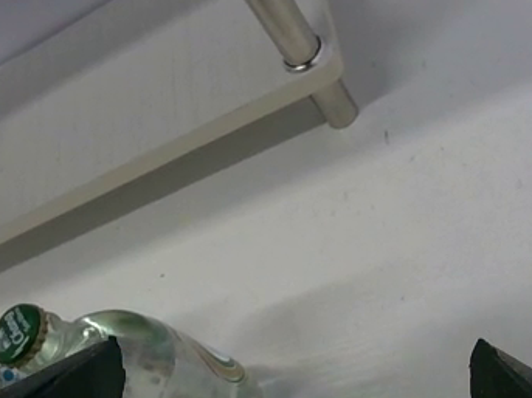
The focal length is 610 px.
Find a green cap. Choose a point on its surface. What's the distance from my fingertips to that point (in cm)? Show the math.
Where the fingertips would meet: at (293, 360), depth ≈ 14.9 cm
Green cap: at (17, 335), depth ≈ 24.7 cm
Forward = object depth - fingertip depth = 24.7 - 14.9 = 9.8 cm
Right of the fingertips ≈ -11.6 cm
Down from the fingertips ≈ 0.2 cm
Distance = sqrt(forward^2 + right^2 + down^2) = sqrt(9.8^2 + (-11.6)^2 + 0.2^2) = 15.2 cm
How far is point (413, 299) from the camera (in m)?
0.365
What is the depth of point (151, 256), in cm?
47.6
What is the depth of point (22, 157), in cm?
49.3
